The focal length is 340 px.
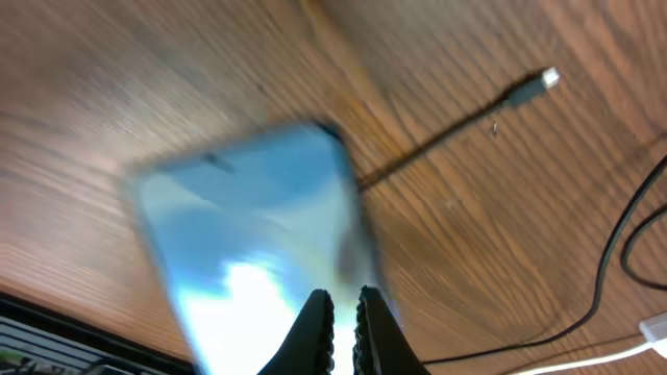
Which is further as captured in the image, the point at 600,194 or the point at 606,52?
the point at 600,194

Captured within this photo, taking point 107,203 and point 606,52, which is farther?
point 107,203

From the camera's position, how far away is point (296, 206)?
0.831ft

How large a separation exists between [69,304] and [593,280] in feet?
1.643

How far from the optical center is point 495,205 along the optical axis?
0.259 meters

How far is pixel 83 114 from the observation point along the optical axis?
0.670 feet

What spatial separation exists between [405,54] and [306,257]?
17.8cm

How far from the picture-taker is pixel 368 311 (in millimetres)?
80

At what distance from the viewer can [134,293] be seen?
0.311 meters

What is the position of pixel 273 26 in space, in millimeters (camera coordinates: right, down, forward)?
(-32, -85, 178)

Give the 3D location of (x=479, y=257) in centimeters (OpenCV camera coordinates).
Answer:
(12.7, 6.1, 29.5)

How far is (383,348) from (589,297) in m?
0.377

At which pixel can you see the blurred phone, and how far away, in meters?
(250, 229), 0.266 meters

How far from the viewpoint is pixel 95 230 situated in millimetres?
262

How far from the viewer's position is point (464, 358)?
1.336 feet

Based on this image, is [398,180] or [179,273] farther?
[179,273]

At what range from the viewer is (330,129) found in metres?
0.215

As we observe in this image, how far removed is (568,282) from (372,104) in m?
0.272
